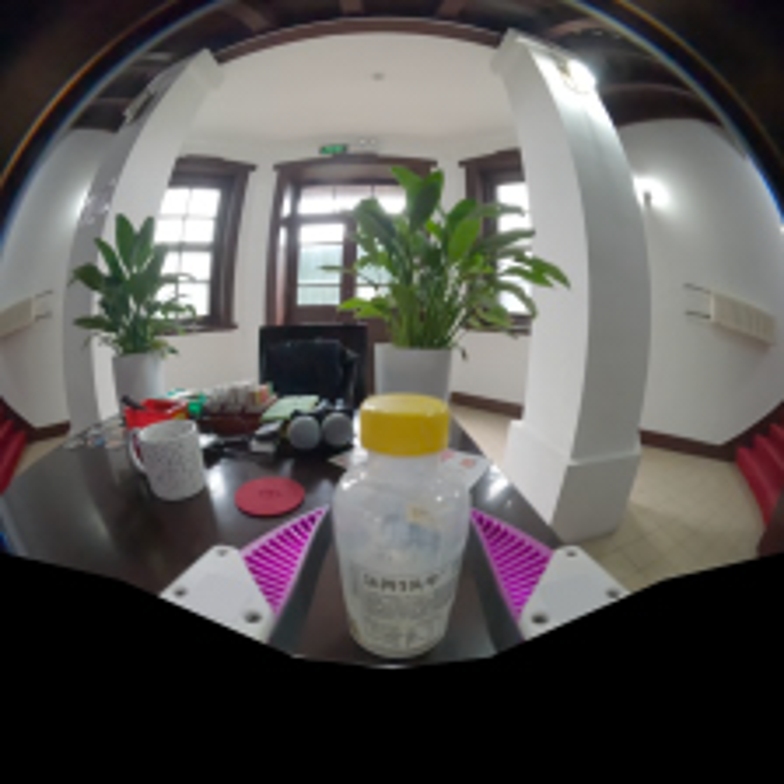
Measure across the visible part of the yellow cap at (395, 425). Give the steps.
Physical size ≈ 3.3 cm
Endpoints: (362, 425), (446, 425)
Size in pixels = 446 − 362 = 84 px
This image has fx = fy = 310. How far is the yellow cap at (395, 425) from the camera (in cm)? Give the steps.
Distance = focal length × physical size / size in pixels = 310 × 3.3 / 84 = 12.2 cm
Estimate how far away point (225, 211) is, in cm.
279.1
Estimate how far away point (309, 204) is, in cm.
322.3
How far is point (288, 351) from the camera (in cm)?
101.7
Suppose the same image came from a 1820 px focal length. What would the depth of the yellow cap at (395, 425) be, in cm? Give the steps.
Distance = focal length × physical size / size in pixels = 1820 × 3.3 / 84 = 71.5 cm
